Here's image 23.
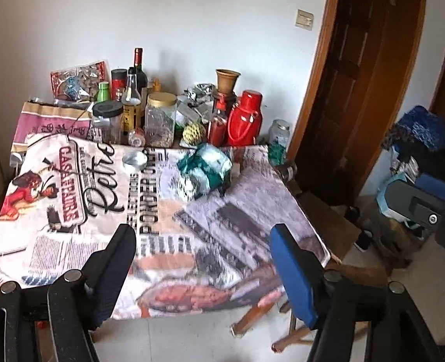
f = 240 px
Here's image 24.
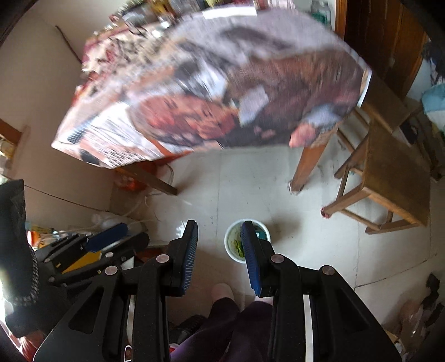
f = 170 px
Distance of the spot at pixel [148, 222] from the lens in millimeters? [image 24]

976

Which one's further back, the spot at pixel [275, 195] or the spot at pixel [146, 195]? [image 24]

spot at pixel [146, 195]

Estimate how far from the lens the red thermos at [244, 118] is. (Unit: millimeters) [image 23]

695

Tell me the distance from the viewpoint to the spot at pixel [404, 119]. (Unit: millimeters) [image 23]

1303

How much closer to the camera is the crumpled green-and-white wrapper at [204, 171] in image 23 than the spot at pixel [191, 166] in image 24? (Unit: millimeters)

468

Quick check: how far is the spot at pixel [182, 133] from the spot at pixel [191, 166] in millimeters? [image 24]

695

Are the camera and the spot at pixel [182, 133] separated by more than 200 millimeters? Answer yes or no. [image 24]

yes

